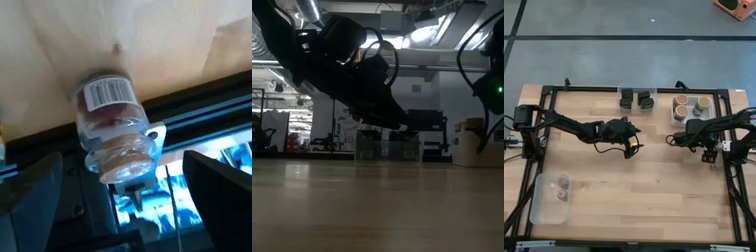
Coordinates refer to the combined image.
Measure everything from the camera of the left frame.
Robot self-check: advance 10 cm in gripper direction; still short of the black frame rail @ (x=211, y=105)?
no
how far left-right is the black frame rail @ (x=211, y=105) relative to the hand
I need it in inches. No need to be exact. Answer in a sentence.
Laterally, the black frame rail @ (x=211, y=105) lies away from the gripper tips by 3 in right.
